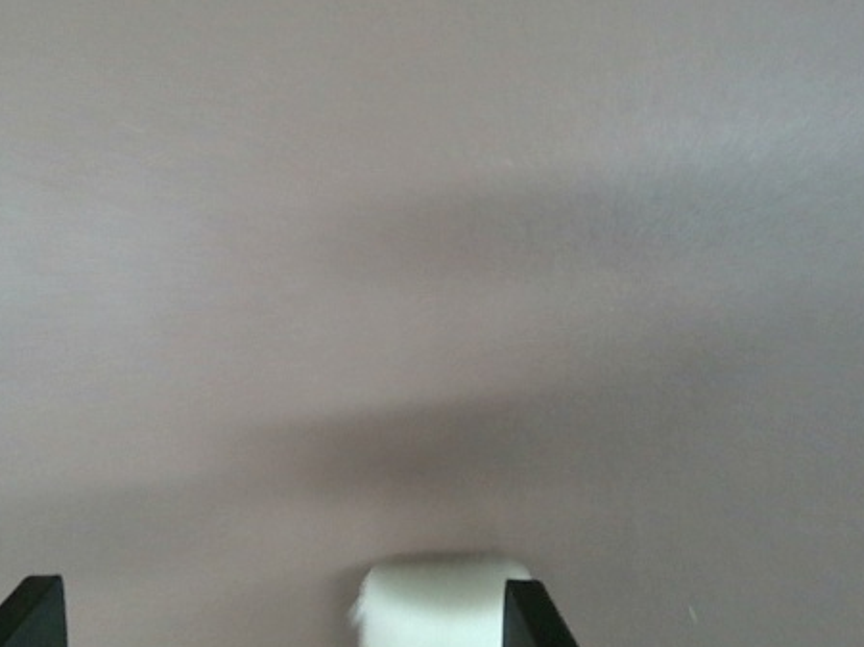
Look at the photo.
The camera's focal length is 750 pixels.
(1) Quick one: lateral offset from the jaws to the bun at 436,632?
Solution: Maybe 0.048 metres to the right.
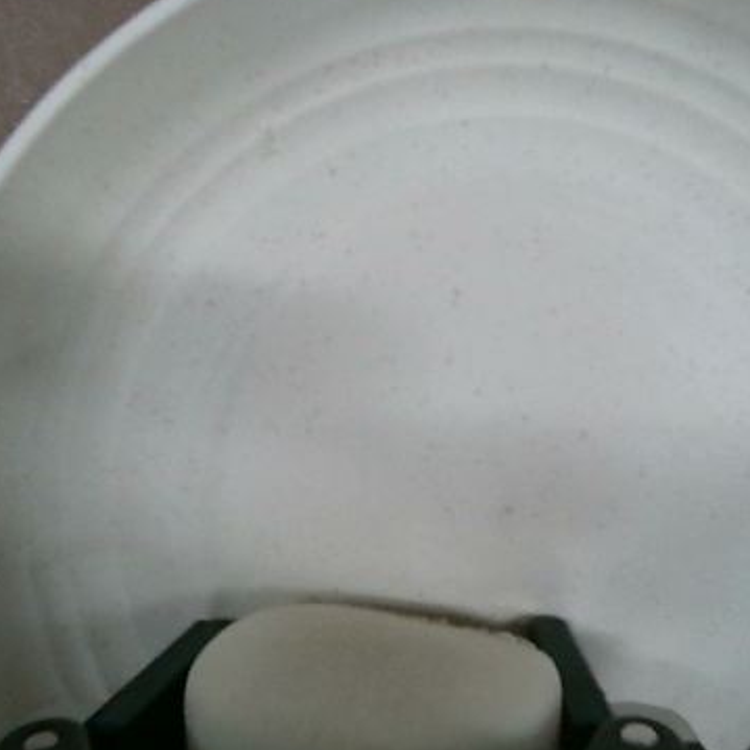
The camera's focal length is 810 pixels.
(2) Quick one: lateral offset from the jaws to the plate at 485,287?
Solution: Maybe 0.020 metres to the right.
